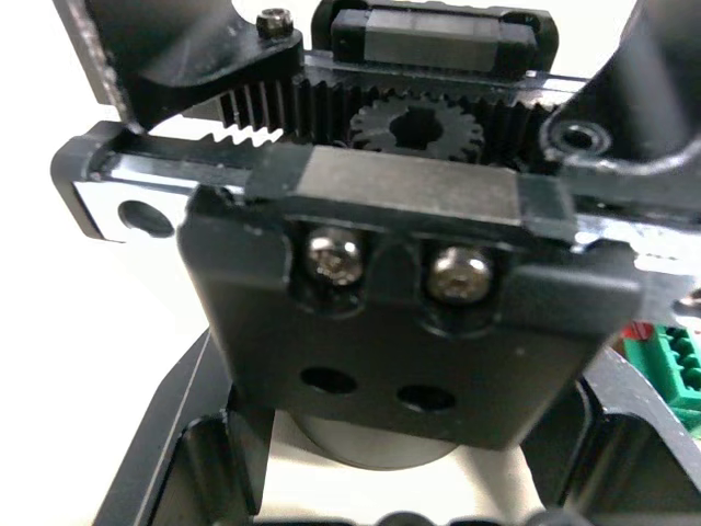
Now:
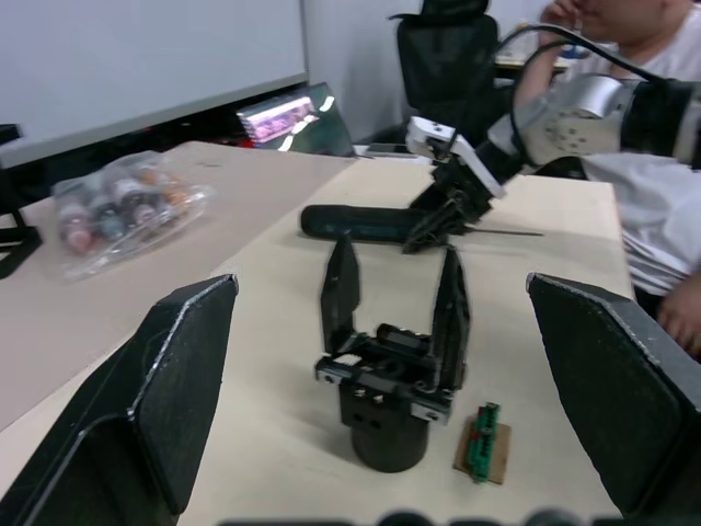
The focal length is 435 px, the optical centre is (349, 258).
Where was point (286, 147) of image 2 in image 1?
out of view
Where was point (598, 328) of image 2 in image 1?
on the gripper
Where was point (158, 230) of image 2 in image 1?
out of view
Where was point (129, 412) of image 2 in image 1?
on the gripper
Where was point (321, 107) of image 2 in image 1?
out of view
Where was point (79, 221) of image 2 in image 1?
out of view
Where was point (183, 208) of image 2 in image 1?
out of view
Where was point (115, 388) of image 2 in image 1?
on the gripper
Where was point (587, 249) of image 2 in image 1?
out of view
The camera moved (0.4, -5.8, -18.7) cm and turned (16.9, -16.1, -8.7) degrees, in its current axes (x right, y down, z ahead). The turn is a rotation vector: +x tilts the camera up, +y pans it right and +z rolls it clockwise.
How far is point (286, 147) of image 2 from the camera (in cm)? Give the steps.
Match in image 1: out of view, so can't triangulate
Depth ≈ 95.2 cm
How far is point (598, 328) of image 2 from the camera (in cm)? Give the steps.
Match in image 1: it moves with the camera, so can't triangulate
Depth ≈ 7.4 cm
